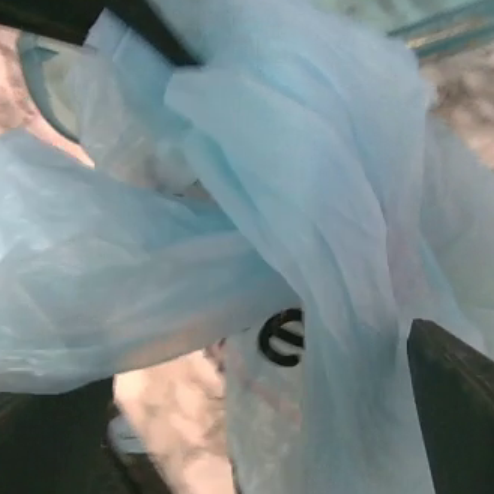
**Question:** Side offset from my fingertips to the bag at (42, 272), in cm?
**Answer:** 4.0 cm left

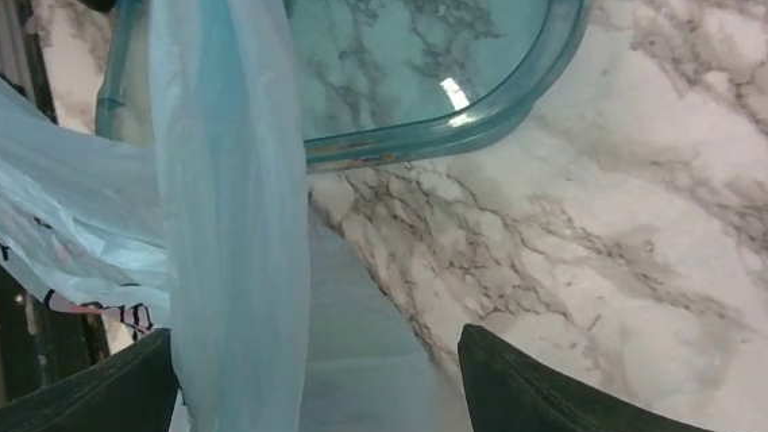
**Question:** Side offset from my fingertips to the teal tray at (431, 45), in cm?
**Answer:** 7.6 cm right

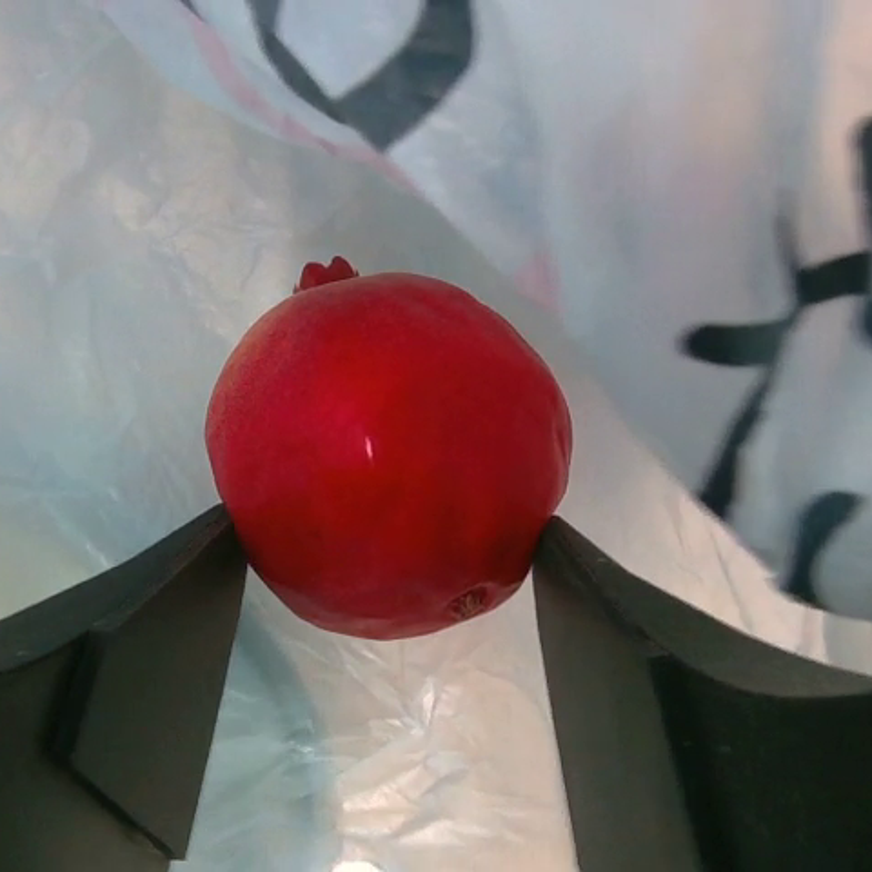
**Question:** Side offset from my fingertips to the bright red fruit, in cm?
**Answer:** 0.3 cm right

